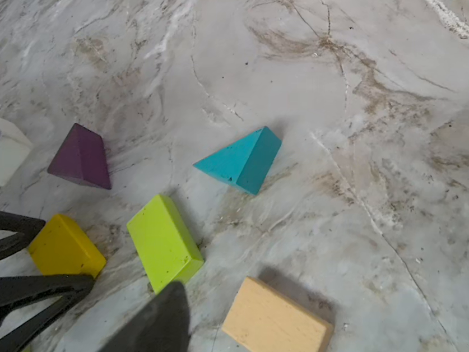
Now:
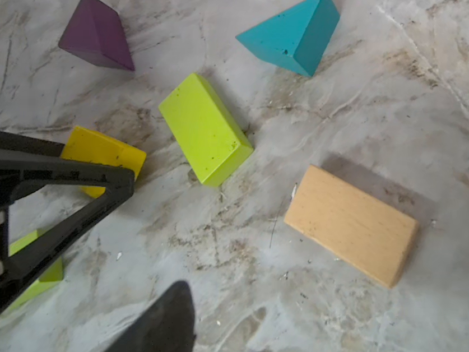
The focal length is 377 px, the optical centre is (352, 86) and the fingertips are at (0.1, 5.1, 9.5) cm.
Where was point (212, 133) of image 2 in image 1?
[169, 249]
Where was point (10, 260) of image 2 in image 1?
out of view
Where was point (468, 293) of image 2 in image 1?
out of view
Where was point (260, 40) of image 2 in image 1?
[211, 168]
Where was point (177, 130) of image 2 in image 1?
[140, 246]
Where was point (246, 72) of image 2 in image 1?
[204, 191]
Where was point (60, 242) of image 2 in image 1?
[25, 341]
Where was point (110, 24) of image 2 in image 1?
[93, 152]
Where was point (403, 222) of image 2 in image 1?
[316, 327]
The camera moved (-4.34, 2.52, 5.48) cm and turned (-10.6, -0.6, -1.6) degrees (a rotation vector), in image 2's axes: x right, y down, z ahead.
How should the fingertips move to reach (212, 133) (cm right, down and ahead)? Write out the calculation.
Match in image 1: (169, 249)
Lens distortion: small, but non-square pixels can throw off triangulation
Depth ≈ 21.0 cm
Right of the camera = (x − centre x) × depth ÷ focal length = (212 − 352) × 21.0 ÷ 377 = -7.8 cm
Down from the camera = (y − centre y) × depth ÷ focal length = (133 − 86) × 21.0 ÷ 377 = 2.6 cm
Offset = (right, down, depth) − fingertips = (-7.8, 2.6, 21.0) − (0.1, 5.1, 9.5) = (-7.9, -2.5, 11.5) cm
Is that point where the fingertips would close? no
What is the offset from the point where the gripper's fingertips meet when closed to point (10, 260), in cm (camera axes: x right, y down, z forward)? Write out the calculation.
Match in image 1: out of view, so can't triangulate
Depth ≈ 15.7 cm
Right of the camera ≈ -14.3 cm
Down from the camera ≈ 6.8 cm
Offset = (right, down, depth) − fingertips = (-14.3, 6.8, 15.7) − (0.1, 5.1, 9.5) = (-14.4, 1.7, 6.2) cm
Is that point where the fingertips would close? no
